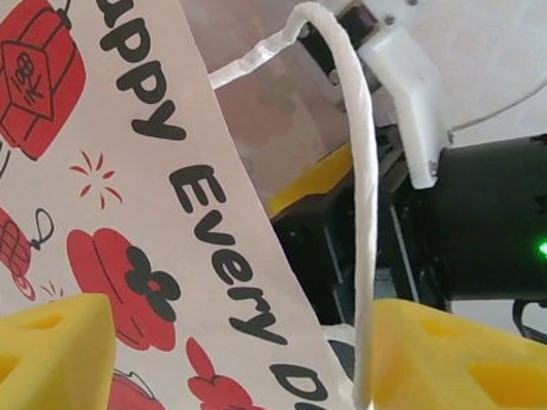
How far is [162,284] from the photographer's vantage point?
7.94 inches

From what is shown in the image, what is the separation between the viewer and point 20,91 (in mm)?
196

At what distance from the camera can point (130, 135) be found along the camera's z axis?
0.579 feet

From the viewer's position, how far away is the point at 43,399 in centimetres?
6.5

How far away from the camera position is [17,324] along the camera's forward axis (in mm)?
77

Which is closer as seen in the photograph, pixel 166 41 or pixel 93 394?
pixel 93 394

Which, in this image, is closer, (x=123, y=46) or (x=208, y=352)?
(x=123, y=46)

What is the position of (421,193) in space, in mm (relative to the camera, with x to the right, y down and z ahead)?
(50, -4, 191)

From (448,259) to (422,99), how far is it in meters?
0.054

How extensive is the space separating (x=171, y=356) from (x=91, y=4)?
137mm

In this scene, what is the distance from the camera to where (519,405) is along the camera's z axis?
75 millimetres

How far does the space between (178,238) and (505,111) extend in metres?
0.501

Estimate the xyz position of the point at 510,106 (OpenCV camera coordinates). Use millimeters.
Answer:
(249, -105, 582)

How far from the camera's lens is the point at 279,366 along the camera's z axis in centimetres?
19.4

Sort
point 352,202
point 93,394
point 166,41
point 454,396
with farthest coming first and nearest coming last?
1. point 352,202
2. point 166,41
3. point 93,394
4. point 454,396

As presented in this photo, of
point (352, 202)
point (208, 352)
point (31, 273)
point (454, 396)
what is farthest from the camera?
point (31, 273)

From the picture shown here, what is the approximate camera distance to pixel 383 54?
176 millimetres

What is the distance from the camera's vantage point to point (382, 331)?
0.297 ft

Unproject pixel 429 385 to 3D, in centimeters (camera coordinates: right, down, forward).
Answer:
(1.9, 2.2, 7.0)

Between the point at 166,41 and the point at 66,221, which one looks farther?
the point at 66,221

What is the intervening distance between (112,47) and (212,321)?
101mm

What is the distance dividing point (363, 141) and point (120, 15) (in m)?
0.087

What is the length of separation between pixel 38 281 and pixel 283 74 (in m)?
0.153
